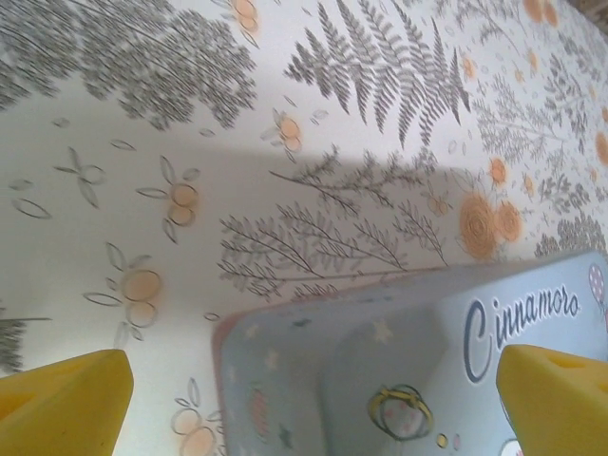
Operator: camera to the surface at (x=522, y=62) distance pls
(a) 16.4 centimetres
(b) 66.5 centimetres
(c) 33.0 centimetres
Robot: (c) 33.0 centimetres
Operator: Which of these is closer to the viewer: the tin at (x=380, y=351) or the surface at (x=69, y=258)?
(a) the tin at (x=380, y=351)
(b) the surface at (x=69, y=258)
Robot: (a) the tin at (x=380, y=351)
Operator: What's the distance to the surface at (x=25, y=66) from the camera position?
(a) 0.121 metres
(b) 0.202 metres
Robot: (a) 0.121 metres
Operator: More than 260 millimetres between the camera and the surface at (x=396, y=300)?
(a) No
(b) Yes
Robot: (a) No
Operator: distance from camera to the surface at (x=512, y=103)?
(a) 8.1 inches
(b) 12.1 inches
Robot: (b) 12.1 inches
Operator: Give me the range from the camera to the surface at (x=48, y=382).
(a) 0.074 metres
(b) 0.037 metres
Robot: (a) 0.074 metres
